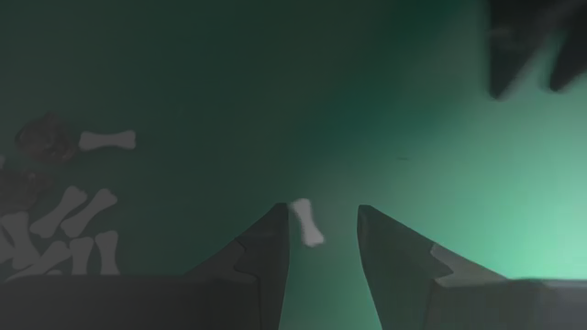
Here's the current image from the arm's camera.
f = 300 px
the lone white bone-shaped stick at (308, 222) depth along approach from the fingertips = 5 cm
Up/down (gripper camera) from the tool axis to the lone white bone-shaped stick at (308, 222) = down
